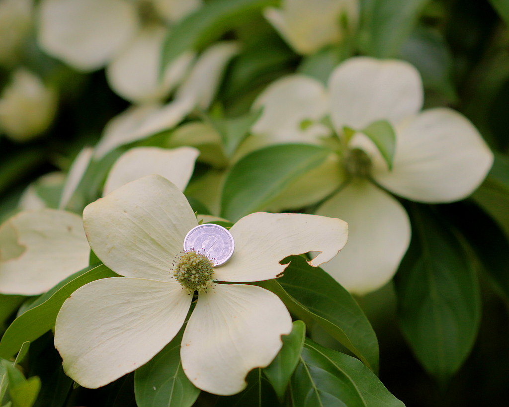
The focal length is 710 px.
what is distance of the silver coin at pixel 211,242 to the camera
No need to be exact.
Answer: About 28cm
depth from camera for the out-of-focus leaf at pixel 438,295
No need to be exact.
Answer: About 37cm
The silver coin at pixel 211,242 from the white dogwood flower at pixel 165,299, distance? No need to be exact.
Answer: About 3cm
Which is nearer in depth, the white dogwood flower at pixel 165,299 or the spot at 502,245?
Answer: The white dogwood flower at pixel 165,299
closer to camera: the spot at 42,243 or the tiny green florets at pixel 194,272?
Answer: The tiny green florets at pixel 194,272
